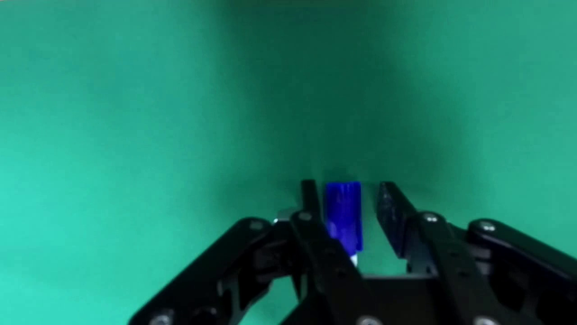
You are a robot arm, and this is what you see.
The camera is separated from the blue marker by 16.7 cm.
